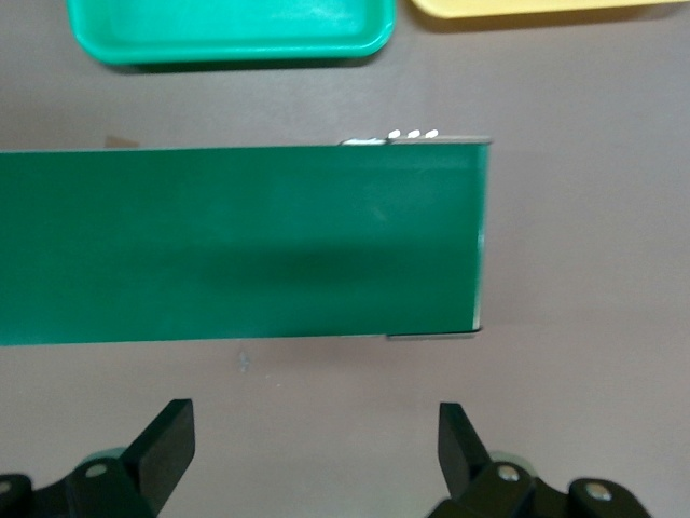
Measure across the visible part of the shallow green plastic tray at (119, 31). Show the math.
Actual size ≈ 24.9 cm
Edge pixels: (73, 32), (390, 32)
Size in the image = 390 - 73 = 317 px
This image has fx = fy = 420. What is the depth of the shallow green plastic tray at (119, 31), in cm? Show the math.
Depth = focal length · actual size / size in the image = 420 · 24.9 / 317 = 33.0 cm
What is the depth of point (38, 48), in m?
0.348
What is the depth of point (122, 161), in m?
0.302
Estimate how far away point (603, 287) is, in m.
0.413
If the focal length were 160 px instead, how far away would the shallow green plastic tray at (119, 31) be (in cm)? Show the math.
Depth = focal length · actual size / size in the image = 160 · 24.9 / 317 = 12.6 cm
